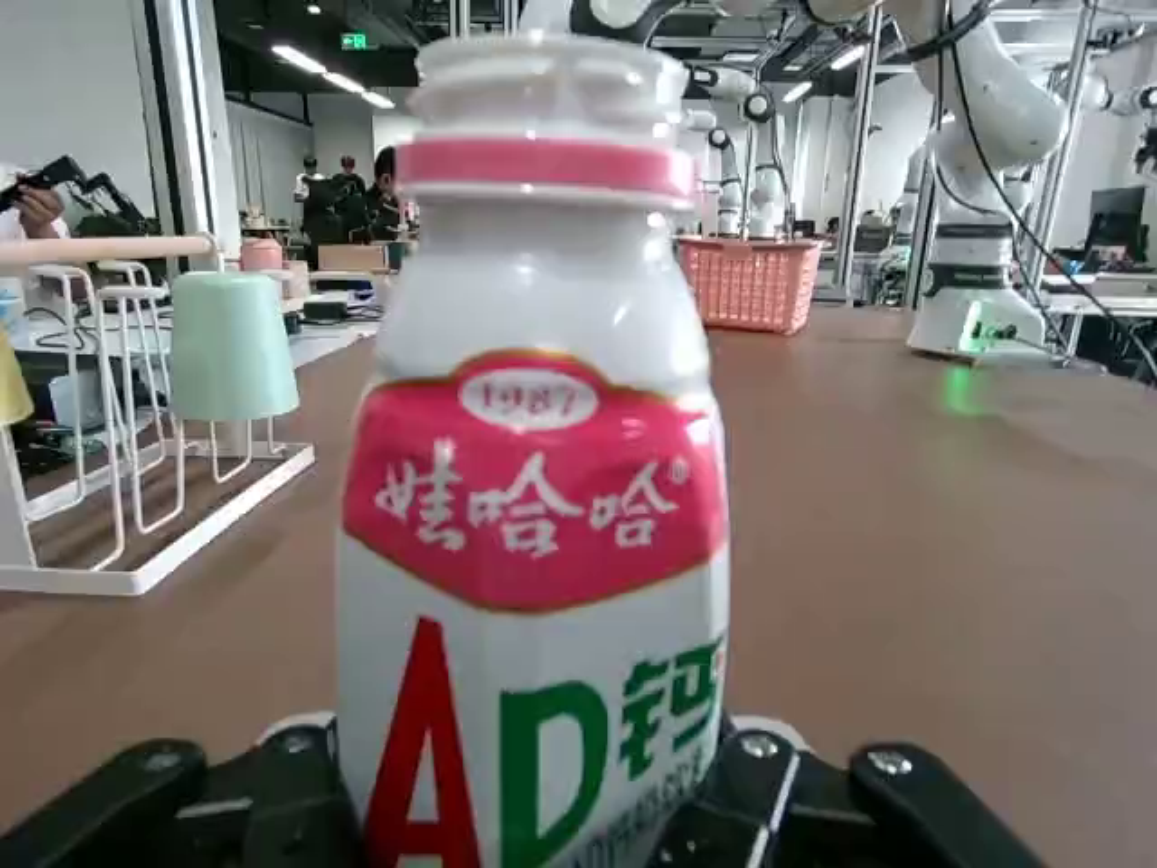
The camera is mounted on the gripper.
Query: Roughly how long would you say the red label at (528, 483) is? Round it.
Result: Approx. 4 cm.
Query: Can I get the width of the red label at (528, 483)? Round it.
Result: Approx. 3 cm.
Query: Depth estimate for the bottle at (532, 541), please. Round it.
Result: Approx. 7 cm.
